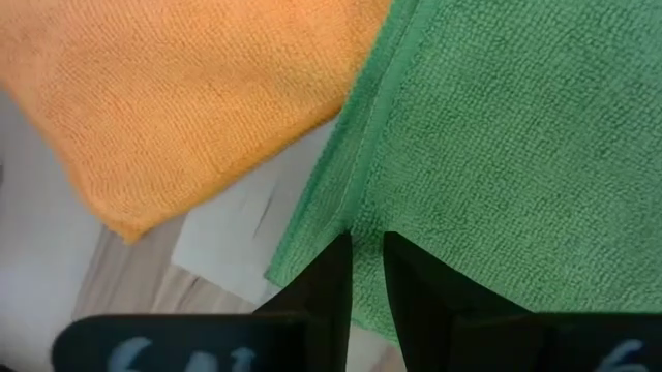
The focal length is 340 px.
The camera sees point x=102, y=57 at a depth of 123 mm.
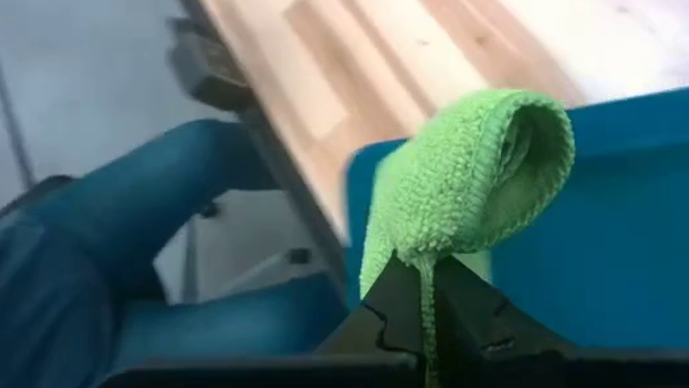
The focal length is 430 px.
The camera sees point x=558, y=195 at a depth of 240 mm.
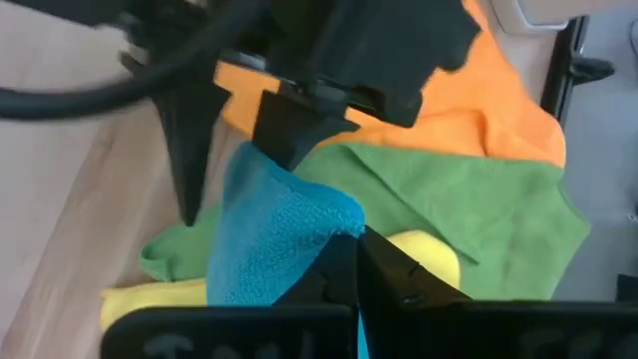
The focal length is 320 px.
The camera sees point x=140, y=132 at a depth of 215 mm.
